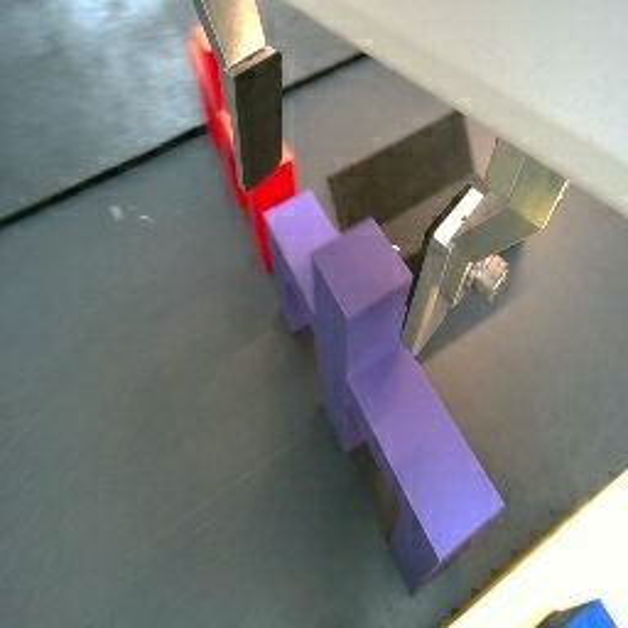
<question>How much distance separates the camera from point (x=69, y=572)?</question>
<answer>20.5 cm</answer>
<question>Depth reading at point (x=410, y=445)?</question>
<answer>15.4 cm</answer>
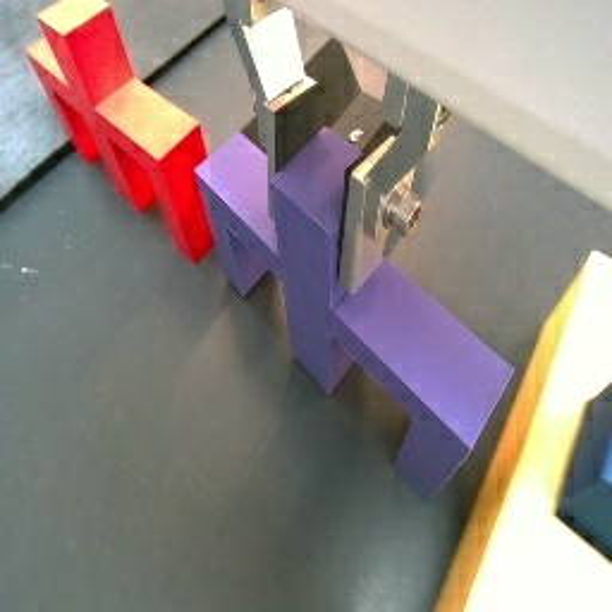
<question>How much distance separates the camera from point (x=163, y=464)?</question>
<answer>19.7 cm</answer>
<question>Depth reading at point (x=529, y=173)?</question>
<answer>27.1 cm</answer>
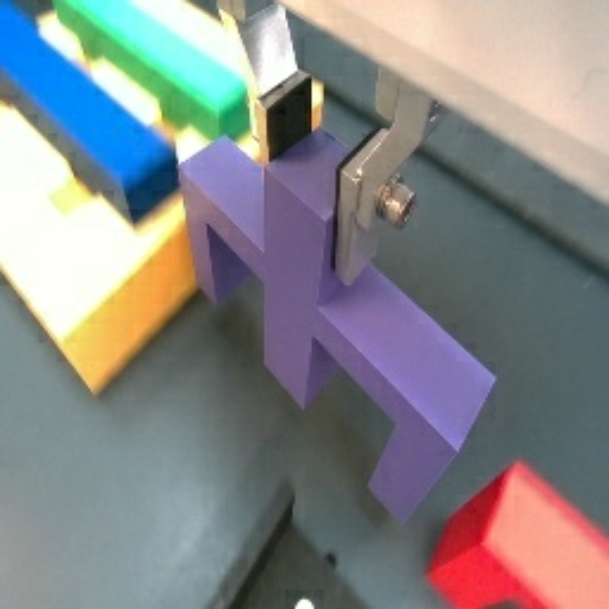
<question>How much distance separates the camera from point (x=89, y=112)?</question>
<answer>22.4 cm</answer>
<question>Depth reading at point (x=329, y=255)?</question>
<answer>13.7 cm</answer>
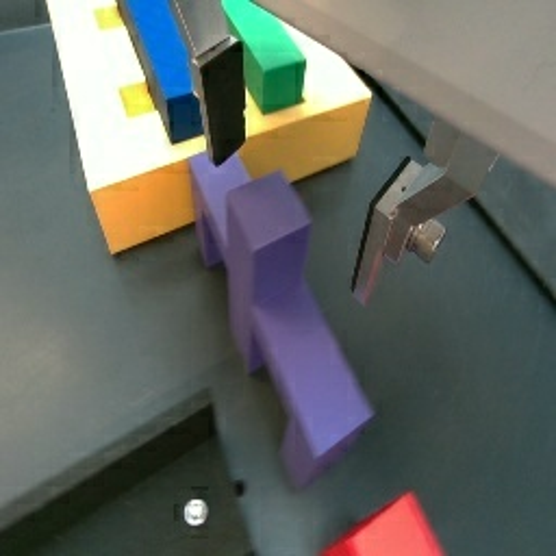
<question>How much distance separates the camera from point (x=213, y=305)?</question>
<answer>24.8 cm</answer>
<question>Depth reading at point (x=535, y=398)?</question>
<answer>23.7 cm</answer>
